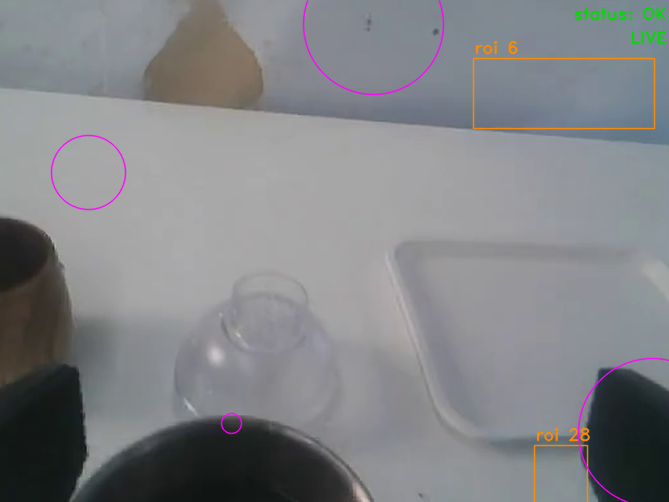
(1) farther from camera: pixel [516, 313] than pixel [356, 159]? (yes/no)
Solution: no
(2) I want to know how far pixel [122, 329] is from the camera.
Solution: Approximately 38.1 cm.
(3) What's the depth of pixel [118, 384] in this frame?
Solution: It's roughly 35.0 cm from the lens.
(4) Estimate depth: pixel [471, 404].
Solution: I'd say 38.3 cm.
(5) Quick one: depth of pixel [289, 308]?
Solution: About 33.5 cm.
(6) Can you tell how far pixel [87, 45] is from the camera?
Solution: It's about 59.6 cm away.
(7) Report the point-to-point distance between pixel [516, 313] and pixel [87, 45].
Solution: About 45.6 cm, straight-line.
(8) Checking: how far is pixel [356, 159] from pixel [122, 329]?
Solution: I get 29.8 cm.
